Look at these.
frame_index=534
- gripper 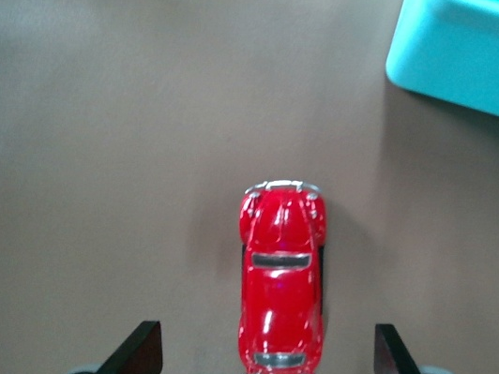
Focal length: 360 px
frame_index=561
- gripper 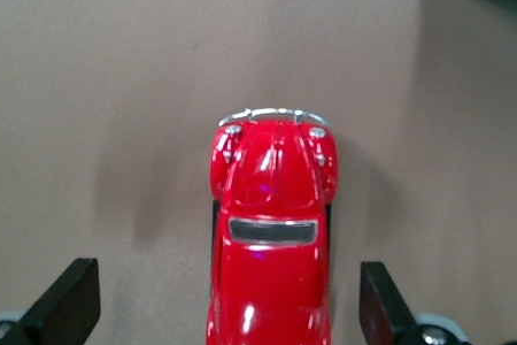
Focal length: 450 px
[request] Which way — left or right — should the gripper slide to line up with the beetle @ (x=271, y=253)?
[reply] right
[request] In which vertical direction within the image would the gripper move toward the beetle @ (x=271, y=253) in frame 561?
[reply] up
